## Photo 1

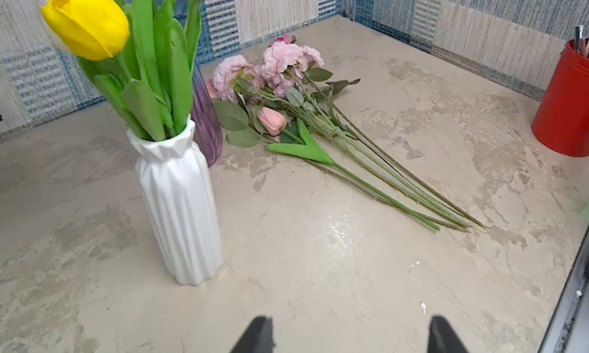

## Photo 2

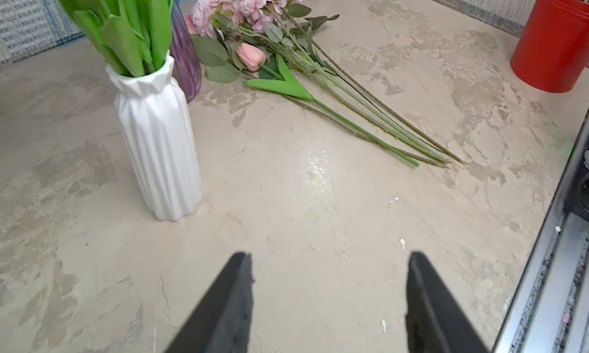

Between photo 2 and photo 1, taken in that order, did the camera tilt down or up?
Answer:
up
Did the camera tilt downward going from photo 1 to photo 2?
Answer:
yes
